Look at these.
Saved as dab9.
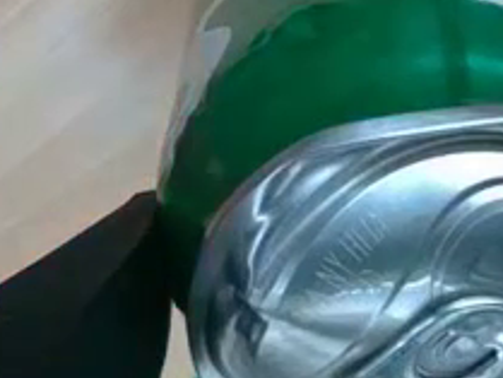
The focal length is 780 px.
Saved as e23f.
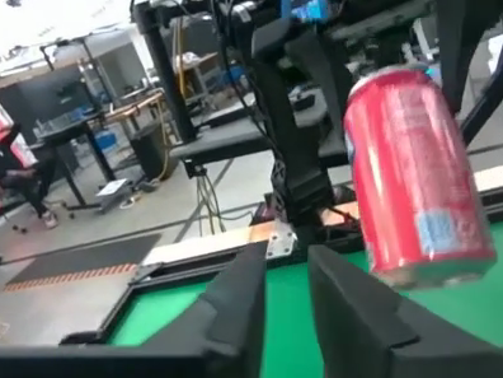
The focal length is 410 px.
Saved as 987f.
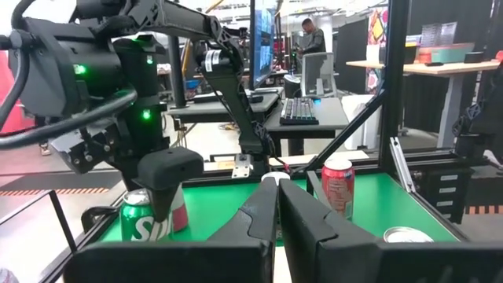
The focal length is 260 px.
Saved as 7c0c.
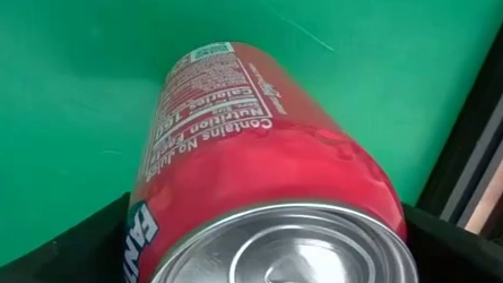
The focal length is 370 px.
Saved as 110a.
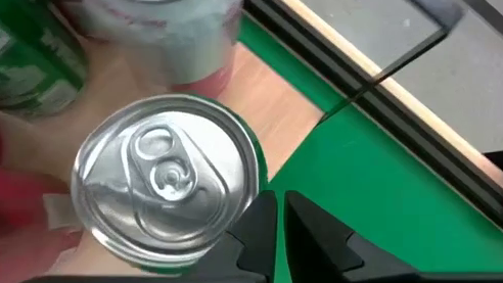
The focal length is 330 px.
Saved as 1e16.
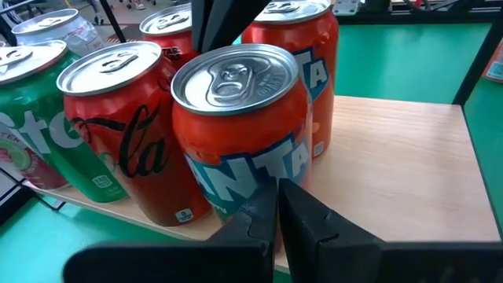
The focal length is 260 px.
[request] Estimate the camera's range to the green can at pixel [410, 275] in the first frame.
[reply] 8.6 centimeters.
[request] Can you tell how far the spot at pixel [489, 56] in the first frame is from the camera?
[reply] 8.4 centimeters.
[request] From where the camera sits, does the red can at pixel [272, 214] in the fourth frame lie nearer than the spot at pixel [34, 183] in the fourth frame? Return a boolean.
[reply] True
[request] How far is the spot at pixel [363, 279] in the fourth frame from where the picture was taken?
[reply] 7.5 centimeters.
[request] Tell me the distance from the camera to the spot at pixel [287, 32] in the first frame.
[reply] 9.0 centimeters.
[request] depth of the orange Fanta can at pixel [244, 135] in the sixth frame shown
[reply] 9.5 centimeters.
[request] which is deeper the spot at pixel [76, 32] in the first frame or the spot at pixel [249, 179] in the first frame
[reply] The spot at pixel [76, 32] in the first frame.
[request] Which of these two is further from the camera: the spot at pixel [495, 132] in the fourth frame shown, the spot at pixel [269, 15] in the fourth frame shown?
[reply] The spot at pixel [495, 132] in the fourth frame shown.
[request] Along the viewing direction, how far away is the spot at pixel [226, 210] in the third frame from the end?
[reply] 6.3 centimeters.
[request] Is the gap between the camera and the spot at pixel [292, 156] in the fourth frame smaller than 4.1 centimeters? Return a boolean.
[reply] False
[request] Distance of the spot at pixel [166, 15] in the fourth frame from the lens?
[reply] 16.3 centimeters.
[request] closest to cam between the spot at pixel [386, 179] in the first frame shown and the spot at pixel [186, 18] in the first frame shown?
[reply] The spot at pixel [386, 179] in the first frame shown.
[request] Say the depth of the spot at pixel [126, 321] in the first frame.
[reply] 8.7 centimeters.
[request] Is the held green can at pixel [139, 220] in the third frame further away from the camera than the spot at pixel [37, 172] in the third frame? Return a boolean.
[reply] False
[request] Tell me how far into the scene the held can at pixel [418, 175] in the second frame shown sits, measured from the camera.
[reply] 21.1 centimeters.
